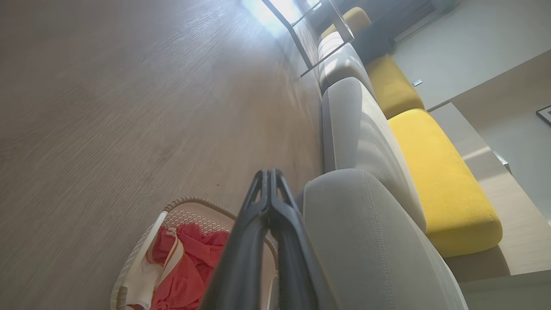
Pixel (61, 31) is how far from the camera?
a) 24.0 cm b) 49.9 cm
b)
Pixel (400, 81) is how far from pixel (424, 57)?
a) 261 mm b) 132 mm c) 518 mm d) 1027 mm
d)
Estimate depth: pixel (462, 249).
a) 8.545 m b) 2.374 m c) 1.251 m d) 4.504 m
c)
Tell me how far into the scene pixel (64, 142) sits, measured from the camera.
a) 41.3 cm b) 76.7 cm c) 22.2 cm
a)
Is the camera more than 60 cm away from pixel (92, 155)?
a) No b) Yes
a)
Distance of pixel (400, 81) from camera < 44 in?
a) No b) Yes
a)
